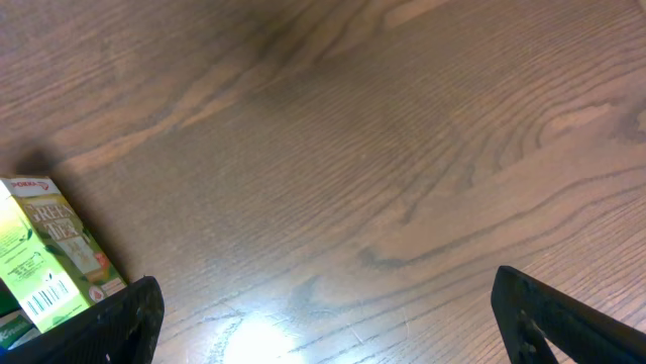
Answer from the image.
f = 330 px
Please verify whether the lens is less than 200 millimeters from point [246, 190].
nope
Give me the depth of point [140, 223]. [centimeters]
29.6 centimeters
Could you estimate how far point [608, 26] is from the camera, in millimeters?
350 millimeters
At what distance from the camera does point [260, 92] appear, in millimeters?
313 millimeters
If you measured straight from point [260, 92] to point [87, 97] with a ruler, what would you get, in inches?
6.2 inches
